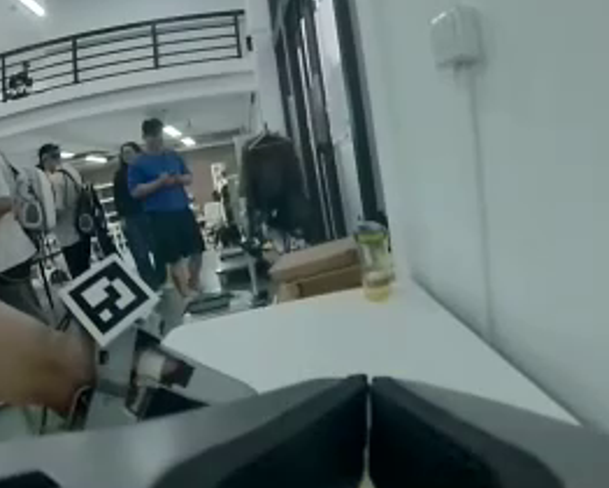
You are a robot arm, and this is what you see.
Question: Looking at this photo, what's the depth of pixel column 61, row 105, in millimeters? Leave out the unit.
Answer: 4666

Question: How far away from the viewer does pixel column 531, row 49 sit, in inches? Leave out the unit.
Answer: 13.6

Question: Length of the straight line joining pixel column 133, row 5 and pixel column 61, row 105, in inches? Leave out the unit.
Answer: 71.8

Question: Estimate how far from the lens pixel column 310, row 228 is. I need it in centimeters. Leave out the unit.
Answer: 334.1

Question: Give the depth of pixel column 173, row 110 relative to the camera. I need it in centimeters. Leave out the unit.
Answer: 522.8

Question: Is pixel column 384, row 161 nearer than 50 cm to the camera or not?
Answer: no

